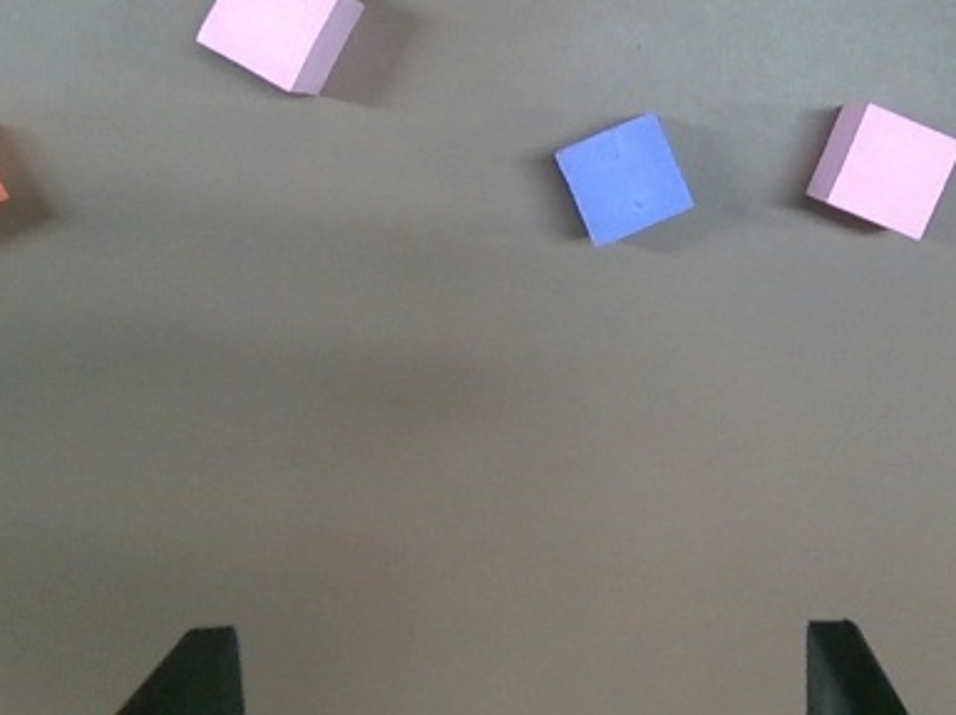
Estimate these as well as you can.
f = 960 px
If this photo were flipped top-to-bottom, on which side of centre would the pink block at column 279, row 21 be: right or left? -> left
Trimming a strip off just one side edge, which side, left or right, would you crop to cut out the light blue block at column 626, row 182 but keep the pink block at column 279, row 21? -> right
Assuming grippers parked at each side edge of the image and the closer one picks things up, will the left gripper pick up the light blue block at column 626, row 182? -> no
